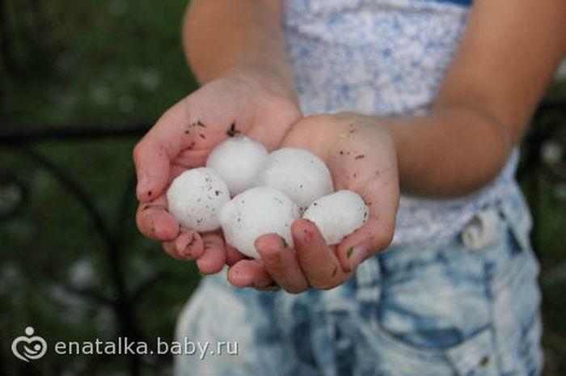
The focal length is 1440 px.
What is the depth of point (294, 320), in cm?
95.1
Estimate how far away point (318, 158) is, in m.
0.83
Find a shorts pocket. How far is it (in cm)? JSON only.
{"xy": [435, 297], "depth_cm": 93.2}
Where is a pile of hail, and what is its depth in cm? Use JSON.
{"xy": [263, 196], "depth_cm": 81.6}
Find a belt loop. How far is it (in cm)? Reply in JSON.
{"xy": [369, 280], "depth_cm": 93.0}
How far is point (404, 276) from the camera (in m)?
0.94
